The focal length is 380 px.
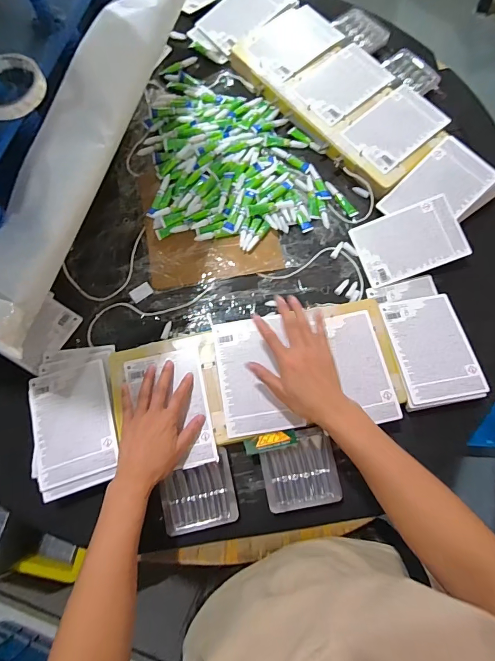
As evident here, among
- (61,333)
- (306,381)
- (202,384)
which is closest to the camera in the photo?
(306,381)

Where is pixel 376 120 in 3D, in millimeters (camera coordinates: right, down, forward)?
(233, -380, 684)

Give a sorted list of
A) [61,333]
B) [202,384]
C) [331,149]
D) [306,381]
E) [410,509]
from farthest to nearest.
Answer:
[331,149], [61,333], [202,384], [306,381], [410,509]

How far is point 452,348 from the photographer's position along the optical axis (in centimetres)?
59.1

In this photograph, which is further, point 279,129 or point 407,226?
point 279,129

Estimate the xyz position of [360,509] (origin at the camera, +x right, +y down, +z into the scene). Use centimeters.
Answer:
(16.1, 25.5, 53.9)

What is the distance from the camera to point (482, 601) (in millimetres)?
334

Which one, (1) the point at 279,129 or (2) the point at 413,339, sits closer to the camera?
(2) the point at 413,339

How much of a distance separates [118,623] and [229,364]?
0.322 metres

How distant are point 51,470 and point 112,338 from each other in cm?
21.3

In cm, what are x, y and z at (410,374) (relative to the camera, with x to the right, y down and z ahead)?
(24.7, 6.6, 57.1)

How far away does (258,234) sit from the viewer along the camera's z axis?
2.161 feet

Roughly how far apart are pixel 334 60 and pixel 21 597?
3.927 ft

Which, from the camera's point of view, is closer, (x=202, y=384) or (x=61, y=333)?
(x=202, y=384)

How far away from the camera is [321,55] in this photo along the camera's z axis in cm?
73.4

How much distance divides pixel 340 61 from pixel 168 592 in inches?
50.63

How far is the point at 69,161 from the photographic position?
20.49 inches

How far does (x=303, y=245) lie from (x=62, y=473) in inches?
20.61

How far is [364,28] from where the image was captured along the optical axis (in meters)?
0.778

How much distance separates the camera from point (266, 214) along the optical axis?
663 millimetres

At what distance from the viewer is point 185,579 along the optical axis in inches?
40.12

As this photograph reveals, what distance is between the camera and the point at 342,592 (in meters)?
0.339

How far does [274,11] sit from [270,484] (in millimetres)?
889
